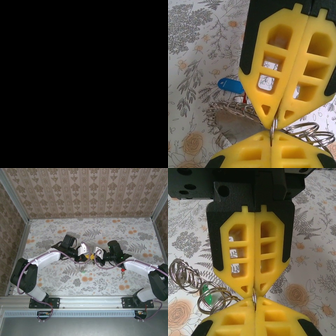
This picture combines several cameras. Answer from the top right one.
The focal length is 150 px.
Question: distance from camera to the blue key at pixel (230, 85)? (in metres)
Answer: about 0.253 m

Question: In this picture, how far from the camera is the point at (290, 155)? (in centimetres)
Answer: about 7.2 cm

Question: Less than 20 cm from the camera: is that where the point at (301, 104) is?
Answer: yes

